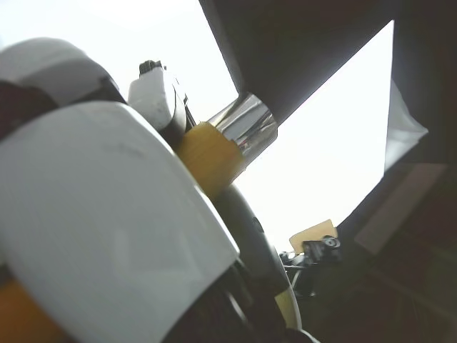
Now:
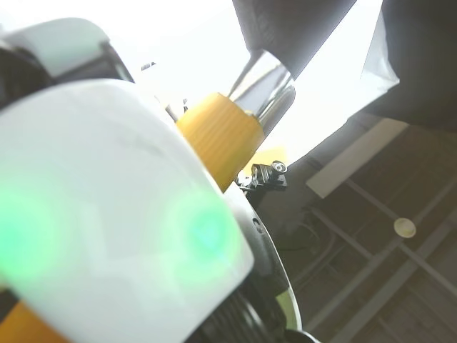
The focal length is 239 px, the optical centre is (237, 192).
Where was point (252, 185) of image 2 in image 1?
[305, 263]
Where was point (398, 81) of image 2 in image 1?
[426, 130]
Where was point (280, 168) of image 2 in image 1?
[332, 243]
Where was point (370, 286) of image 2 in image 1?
out of view
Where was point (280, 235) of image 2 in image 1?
[336, 302]
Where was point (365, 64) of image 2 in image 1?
[389, 123]
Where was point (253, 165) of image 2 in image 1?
[304, 242]
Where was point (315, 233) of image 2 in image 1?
[377, 295]
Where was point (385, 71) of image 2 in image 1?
[411, 125]
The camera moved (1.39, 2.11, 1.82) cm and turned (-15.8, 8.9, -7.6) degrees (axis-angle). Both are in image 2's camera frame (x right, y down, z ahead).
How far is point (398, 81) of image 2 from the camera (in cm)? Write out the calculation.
In image 1: (426, 130)
Lens distortion: too large to triangulate
Estimated depth ~ 62.0 cm
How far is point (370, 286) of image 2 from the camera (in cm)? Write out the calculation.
In image 1: out of view, so can't triangulate
Estimated depth ~ 202.4 cm
